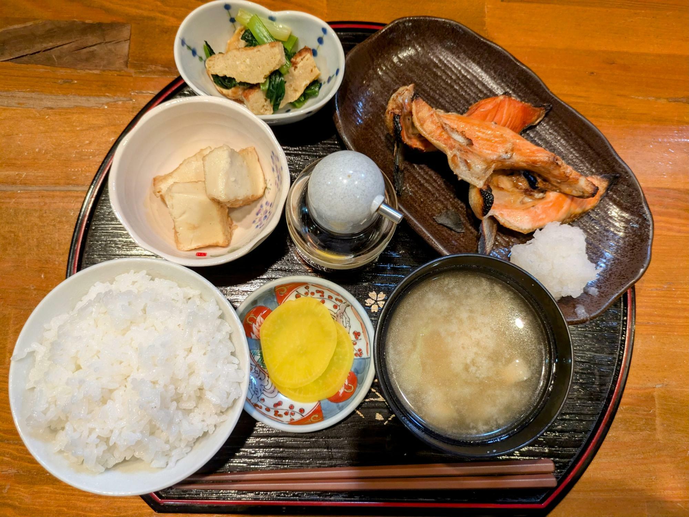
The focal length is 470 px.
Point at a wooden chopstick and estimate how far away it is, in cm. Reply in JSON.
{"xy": [385, 484], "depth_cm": 25.8}
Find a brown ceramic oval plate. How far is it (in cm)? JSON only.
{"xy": [431, 176], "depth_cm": 29.5}
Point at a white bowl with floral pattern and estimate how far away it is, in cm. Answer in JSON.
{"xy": [177, 145], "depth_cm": 28.3}
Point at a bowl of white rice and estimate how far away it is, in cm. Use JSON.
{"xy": [129, 376], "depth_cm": 23.0}
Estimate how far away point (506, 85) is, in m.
0.30
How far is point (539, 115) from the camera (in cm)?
29.0
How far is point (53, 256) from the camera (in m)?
0.28
